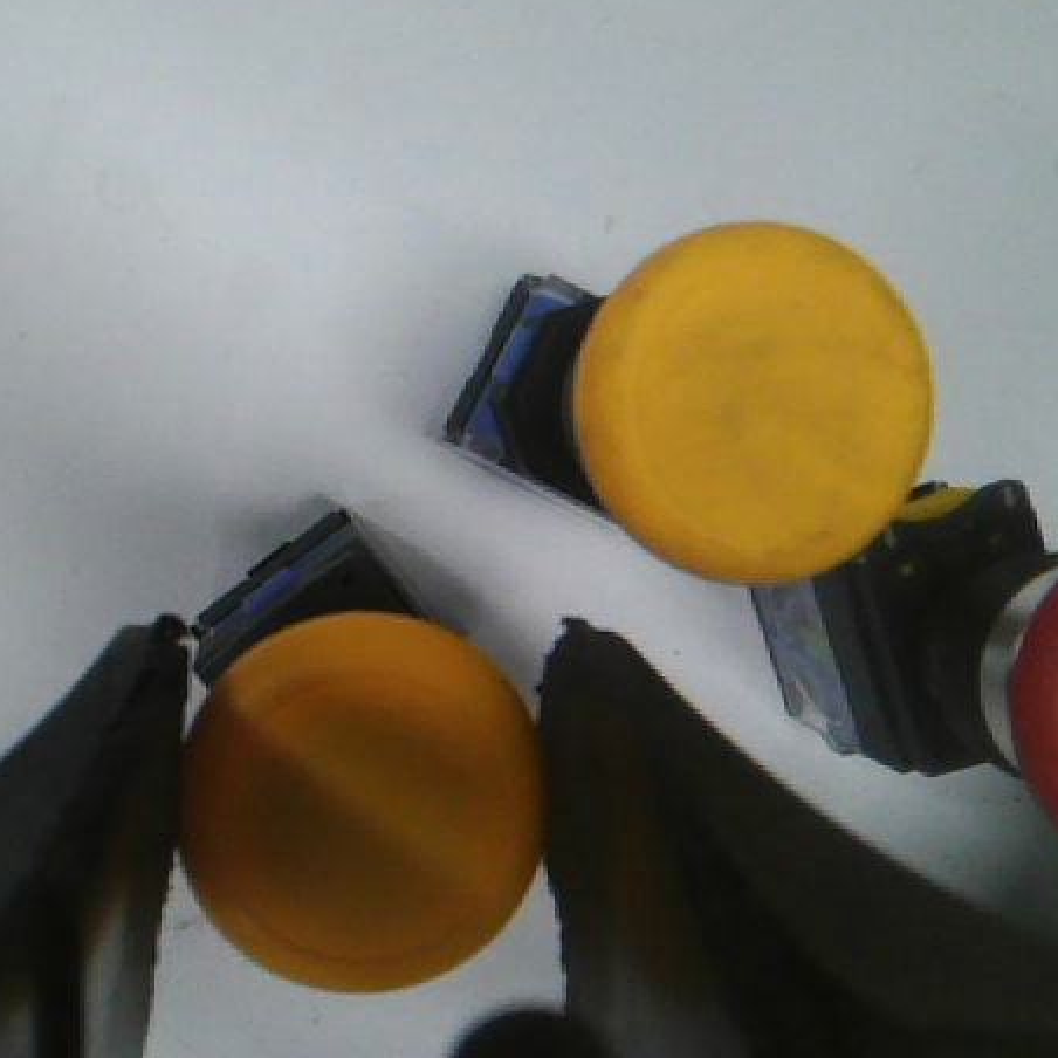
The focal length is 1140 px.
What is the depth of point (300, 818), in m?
0.116
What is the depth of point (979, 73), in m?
0.204
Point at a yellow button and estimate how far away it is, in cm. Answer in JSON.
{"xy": [361, 797], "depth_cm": 11.6}
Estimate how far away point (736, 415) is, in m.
0.120
